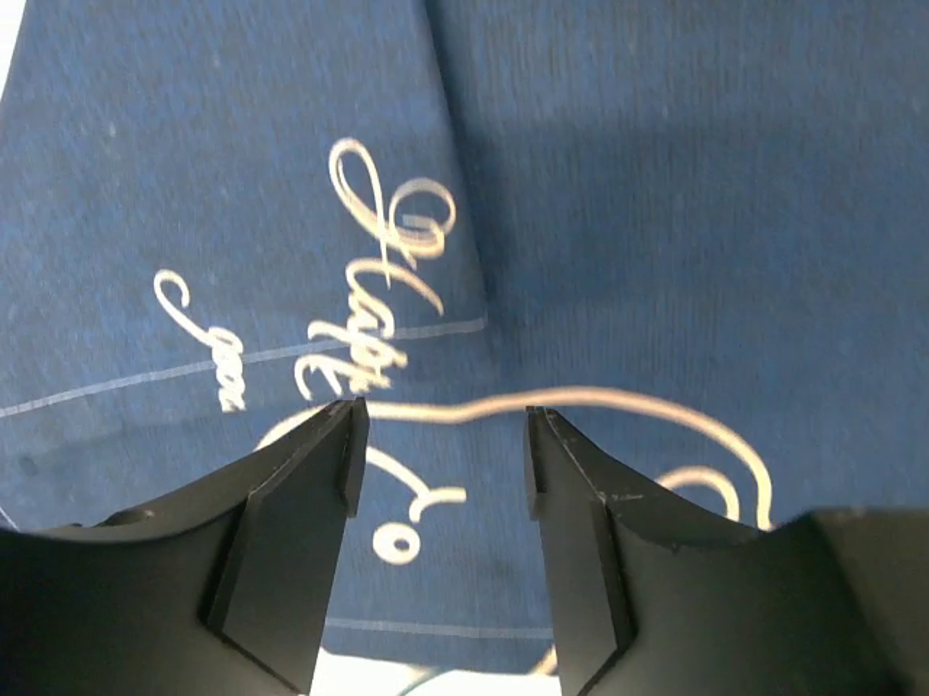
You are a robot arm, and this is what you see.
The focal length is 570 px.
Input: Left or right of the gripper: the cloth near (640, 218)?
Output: right
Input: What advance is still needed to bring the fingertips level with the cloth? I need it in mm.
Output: ~53 mm
